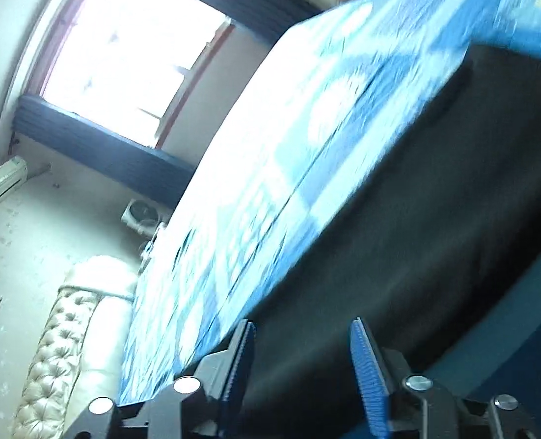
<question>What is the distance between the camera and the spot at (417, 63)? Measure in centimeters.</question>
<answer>27 cm</answer>
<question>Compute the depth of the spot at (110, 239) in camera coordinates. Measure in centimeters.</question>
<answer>264 cm</answer>
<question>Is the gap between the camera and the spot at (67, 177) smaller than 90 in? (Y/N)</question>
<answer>N</answer>
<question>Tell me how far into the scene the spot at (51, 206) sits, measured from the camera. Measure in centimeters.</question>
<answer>250 cm</answer>
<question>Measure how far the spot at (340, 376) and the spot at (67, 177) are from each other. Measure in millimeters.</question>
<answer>3682 mm</answer>
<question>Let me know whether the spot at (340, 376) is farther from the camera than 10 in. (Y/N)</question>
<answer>N</answer>
